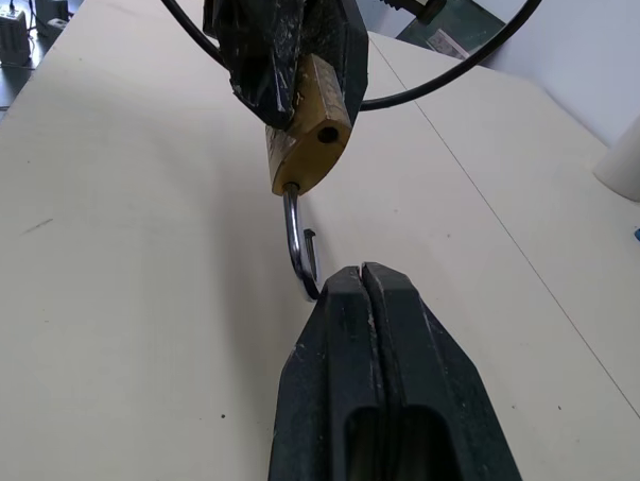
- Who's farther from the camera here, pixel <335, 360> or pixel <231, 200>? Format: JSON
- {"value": "pixel <231, 200>"}
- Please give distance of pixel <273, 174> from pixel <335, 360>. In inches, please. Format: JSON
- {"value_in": 2.2}
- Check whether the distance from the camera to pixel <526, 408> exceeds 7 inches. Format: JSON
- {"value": true}
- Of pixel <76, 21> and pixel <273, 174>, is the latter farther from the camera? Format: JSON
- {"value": false}
